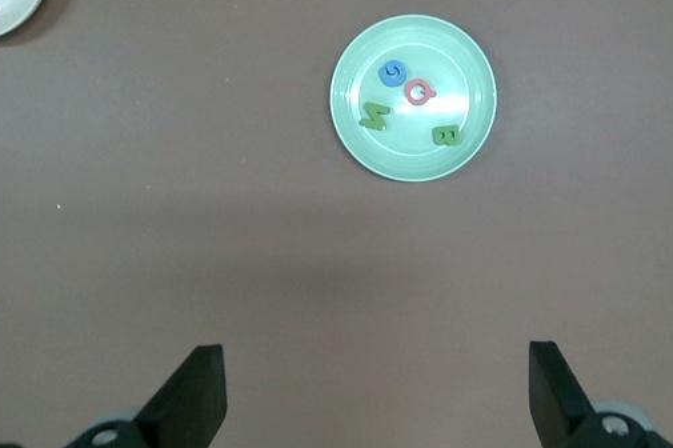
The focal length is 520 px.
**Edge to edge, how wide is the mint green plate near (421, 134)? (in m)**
Approximately 0.198 meters.

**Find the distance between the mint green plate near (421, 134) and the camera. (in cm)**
Approximately 63.3 centimeters.

